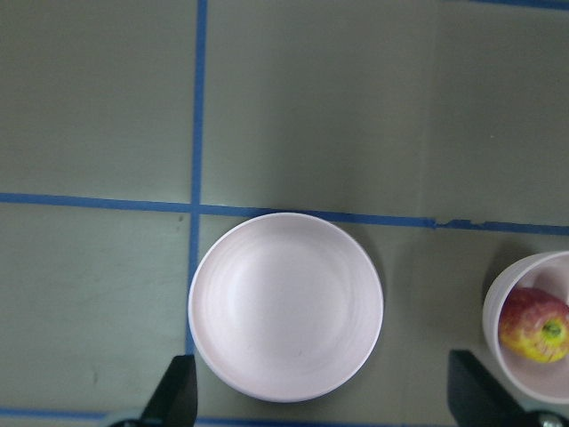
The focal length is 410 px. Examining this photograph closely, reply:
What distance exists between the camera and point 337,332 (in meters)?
0.451

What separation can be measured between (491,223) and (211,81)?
13.32 inches

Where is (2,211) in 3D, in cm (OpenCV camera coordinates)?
(-30.2, -0.2, 43.2)

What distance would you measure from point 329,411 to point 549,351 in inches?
9.26

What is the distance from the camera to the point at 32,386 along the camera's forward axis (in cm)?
45.0

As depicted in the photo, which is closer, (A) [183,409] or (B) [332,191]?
(A) [183,409]

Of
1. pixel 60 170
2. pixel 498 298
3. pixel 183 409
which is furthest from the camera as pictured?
pixel 60 170

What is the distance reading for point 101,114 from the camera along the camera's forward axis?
1.400ft

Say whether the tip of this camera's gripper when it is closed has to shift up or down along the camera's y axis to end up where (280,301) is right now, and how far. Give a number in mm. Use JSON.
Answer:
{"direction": "down", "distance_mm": 38}

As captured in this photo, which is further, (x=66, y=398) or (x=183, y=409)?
(x=66, y=398)

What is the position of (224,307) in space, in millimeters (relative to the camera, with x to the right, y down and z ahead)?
(-69, 102, 443)

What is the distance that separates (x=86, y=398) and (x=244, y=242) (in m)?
0.248

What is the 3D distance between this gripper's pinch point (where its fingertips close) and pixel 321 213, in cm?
29.0

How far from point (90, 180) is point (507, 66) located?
45.8 centimetres

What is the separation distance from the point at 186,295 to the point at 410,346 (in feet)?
0.836

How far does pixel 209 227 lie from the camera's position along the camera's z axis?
0.442m

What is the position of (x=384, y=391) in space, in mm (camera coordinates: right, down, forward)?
(108, 202, 464)

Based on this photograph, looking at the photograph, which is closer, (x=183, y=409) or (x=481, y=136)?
(x=183, y=409)

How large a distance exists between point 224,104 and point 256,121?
0.037 m

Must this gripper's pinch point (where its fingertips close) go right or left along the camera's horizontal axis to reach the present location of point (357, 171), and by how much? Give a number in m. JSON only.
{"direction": "right", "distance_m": 0.063}

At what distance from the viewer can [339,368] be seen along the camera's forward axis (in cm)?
43.9

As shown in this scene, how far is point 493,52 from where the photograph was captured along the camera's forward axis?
1.427ft

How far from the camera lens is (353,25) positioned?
16.83 inches

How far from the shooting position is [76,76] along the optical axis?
1.387 feet

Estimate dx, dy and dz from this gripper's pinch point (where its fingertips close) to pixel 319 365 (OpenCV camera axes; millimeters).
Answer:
(22, 107, 287)

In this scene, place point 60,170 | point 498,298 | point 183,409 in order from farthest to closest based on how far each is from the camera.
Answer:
1. point 60,170
2. point 498,298
3. point 183,409

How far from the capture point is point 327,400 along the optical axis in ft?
1.519
